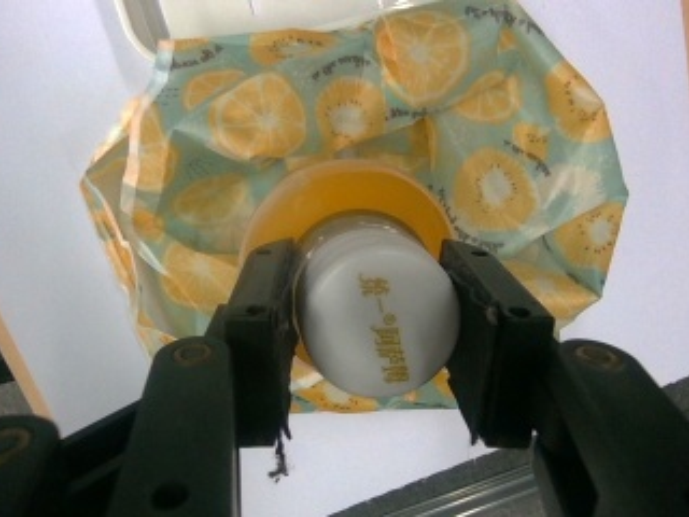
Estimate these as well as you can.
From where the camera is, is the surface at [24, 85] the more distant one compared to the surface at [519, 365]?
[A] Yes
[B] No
[A]

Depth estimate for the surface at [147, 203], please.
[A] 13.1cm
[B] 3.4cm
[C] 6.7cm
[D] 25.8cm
[D]

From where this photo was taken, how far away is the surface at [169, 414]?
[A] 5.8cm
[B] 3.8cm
[A]

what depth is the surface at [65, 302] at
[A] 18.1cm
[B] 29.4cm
[B]

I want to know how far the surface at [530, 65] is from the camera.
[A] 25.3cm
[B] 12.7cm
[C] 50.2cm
[A]

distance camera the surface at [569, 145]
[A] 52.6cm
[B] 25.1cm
[B]

